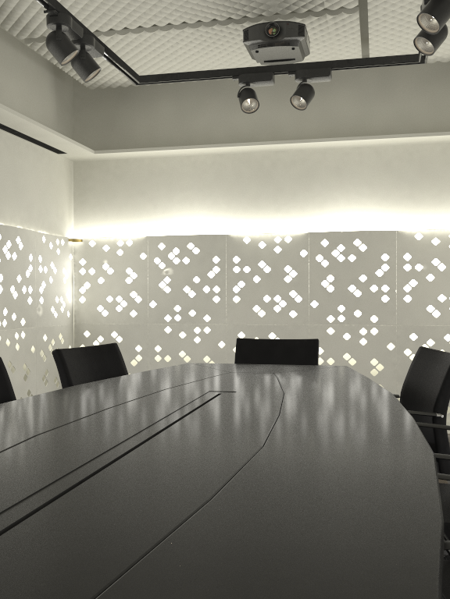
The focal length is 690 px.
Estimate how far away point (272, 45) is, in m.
3.66
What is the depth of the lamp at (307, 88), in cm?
337.7
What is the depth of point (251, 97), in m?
3.37
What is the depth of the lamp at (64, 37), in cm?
272.4
